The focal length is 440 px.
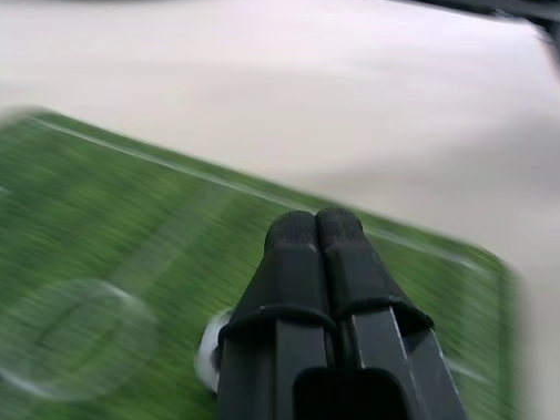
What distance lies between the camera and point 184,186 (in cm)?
17.2

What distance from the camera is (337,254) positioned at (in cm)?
7.6

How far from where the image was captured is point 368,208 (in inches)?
6.81

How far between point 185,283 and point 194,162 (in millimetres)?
72

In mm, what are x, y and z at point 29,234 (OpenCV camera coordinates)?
(-81, 8, 141)

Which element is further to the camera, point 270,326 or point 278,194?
point 278,194

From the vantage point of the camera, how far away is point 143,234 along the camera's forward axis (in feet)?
0.48

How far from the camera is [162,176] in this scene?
175mm

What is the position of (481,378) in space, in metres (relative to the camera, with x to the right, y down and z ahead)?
(0.053, 0.044, 0.113)

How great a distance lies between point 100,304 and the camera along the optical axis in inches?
4.75

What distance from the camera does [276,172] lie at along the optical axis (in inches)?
7.44

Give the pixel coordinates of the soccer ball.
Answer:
(211, 351)

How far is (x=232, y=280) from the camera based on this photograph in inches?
5.27

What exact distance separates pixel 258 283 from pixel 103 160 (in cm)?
13.4

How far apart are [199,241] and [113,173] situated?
5.4 centimetres

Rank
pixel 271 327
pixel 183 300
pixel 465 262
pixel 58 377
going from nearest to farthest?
pixel 271 327, pixel 58 377, pixel 183 300, pixel 465 262

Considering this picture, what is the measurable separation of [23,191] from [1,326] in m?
0.06

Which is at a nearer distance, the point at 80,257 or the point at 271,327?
the point at 271,327
